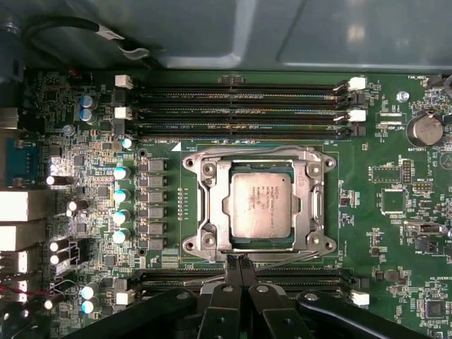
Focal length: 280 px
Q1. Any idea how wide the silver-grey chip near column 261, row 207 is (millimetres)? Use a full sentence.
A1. In reality, the silver-grey chip near column 261, row 207 is 39 mm wide.

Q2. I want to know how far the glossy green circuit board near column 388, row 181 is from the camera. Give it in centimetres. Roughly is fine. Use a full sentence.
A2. The glossy green circuit board near column 388, row 181 is at a depth of 19 cm.

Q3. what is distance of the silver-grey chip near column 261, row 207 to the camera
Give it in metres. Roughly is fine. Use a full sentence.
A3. The camera is separated from the silver-grey chip near column 261, row 207 by 0.18 m.

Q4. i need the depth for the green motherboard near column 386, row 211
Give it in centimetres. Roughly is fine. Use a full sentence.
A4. The distance between the lens and the green motherboard near column 386, row 211 is 19 cm.

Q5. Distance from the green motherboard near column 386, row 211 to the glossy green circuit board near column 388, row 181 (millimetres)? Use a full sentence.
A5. The 3D distance between the glossy green circuit board near column 388, row 181 and the green motherboard near column 386, row 211 comes to 21 mm.

